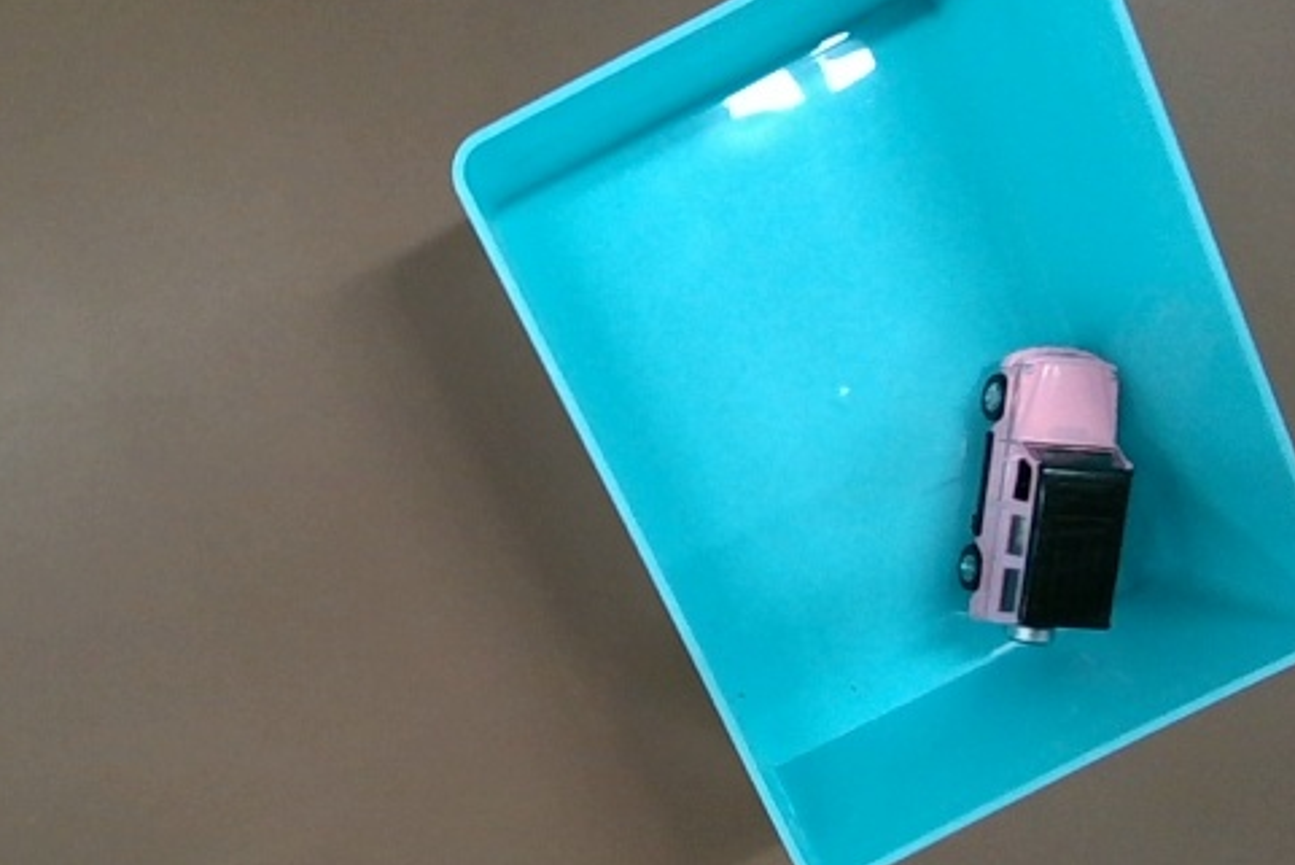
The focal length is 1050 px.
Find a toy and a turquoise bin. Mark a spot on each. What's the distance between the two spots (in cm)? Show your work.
Toy: pixel (1043, 559), depth ≈ 40.6 cm
Turquoise bin: pixel (774, 235), depth ≈ 43.1 cm
Offset in the image plane ≈ 16.7 cm
Depth offset = 43.1 − 40.6 = 2.5 cm
Distance = √(offset in the image plane² + depth offset²) = √(16.7² + 2.5²) = 16.9 cm
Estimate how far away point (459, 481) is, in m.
0.44
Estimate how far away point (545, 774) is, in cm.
46.5
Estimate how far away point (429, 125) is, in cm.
42.0
